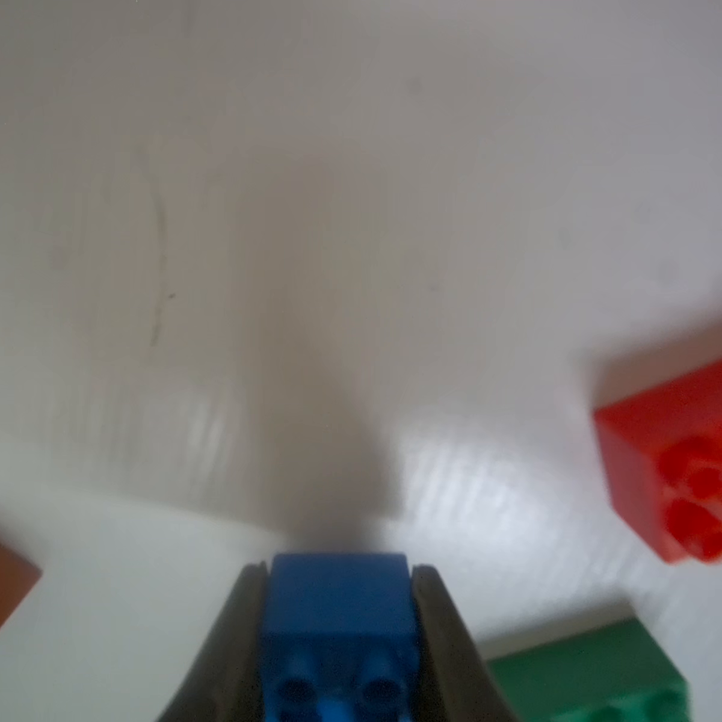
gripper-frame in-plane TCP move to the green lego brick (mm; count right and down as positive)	+76, +40
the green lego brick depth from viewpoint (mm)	116
